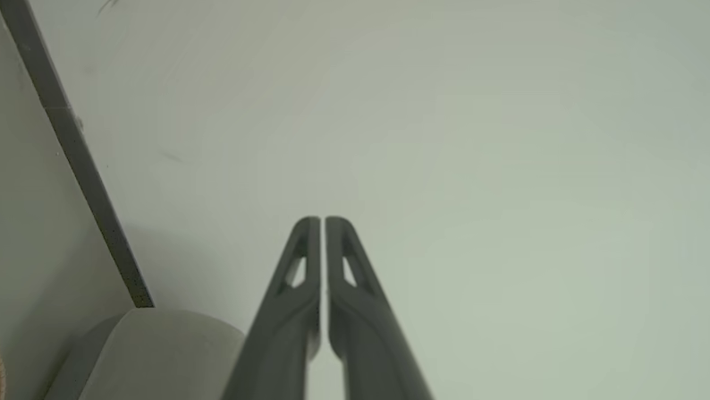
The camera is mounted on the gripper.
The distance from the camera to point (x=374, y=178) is 510 millimeters.
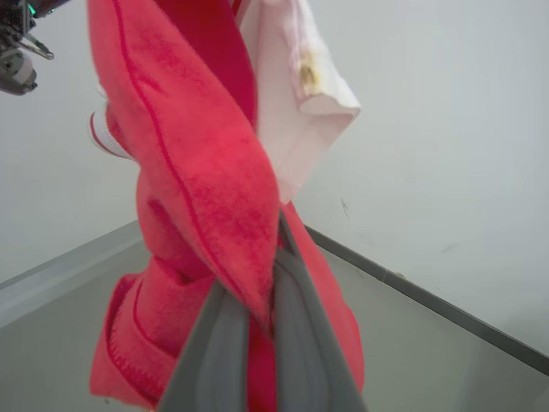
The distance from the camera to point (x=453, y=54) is 564 millimeters.
